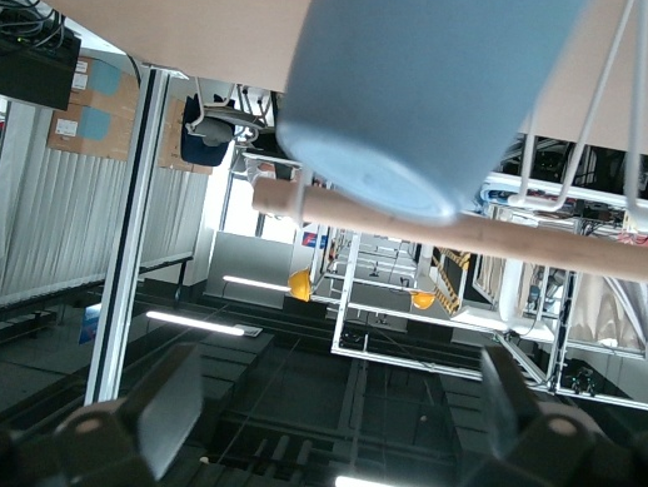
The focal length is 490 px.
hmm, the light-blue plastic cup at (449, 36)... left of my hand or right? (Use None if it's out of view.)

right

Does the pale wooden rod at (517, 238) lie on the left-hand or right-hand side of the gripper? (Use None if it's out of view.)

right

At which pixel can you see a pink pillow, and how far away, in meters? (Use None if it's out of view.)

None

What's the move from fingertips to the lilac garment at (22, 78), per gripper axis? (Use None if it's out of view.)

None

